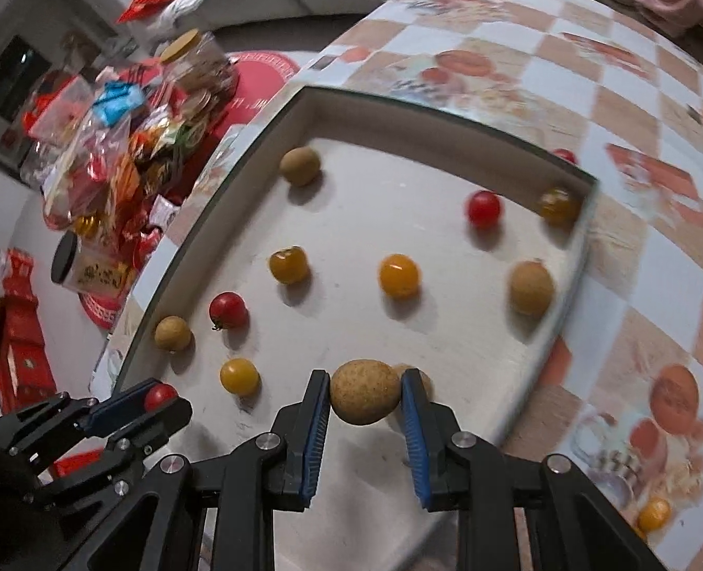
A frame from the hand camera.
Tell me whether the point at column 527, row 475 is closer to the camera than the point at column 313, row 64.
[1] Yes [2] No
1

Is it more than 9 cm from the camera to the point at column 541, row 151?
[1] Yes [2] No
1

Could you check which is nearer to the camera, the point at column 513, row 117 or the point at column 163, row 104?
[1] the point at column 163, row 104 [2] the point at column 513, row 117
2

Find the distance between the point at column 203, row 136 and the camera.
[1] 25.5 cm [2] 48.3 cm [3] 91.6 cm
2

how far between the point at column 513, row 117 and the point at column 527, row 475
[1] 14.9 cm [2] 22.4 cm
2

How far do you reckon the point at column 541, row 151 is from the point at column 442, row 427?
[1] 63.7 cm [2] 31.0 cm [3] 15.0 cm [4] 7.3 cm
3

